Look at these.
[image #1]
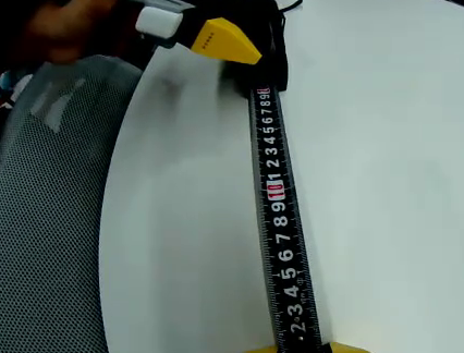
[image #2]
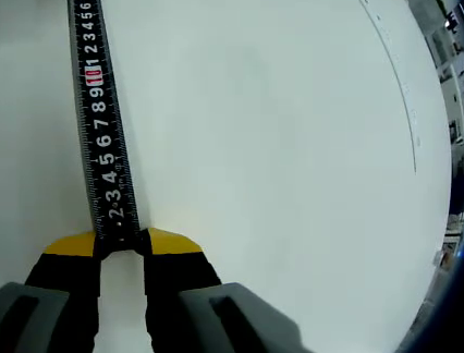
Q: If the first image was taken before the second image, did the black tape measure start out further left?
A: no
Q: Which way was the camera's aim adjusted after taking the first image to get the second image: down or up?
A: down
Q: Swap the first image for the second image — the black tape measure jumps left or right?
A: left
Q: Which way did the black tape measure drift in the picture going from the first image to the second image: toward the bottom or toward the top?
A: toward the top
